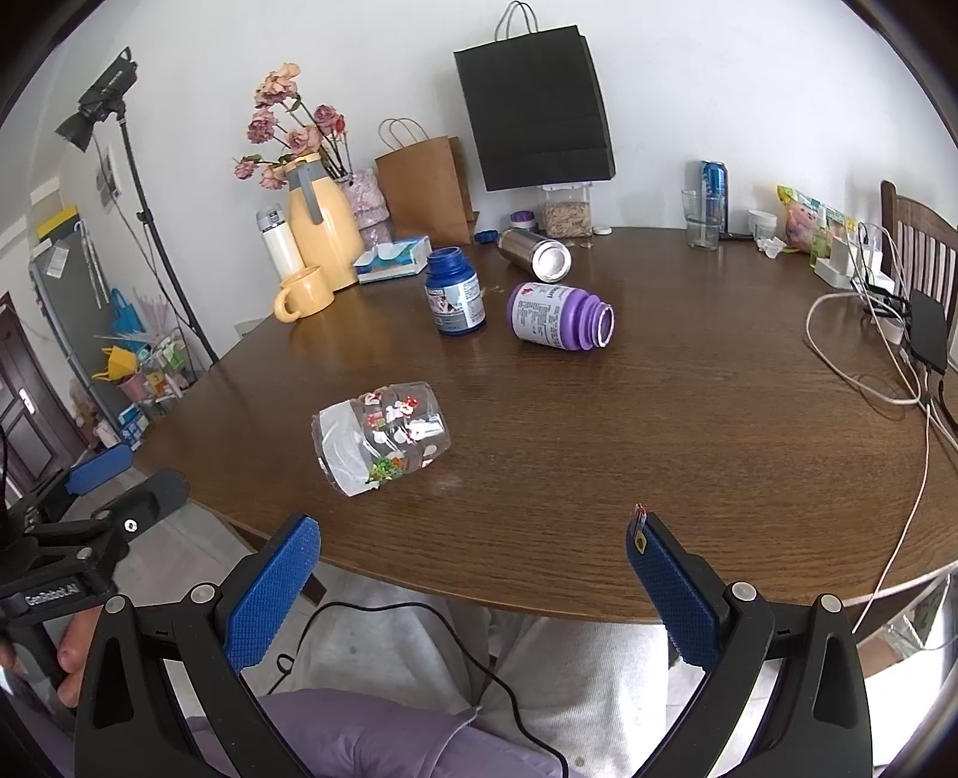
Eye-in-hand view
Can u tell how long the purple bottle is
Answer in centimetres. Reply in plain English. Roughly 10.8 cm.
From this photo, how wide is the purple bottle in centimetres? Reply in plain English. Maybe 6.1 cm.
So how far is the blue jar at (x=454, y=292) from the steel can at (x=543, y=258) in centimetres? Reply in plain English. It comes to 16.9 cm.
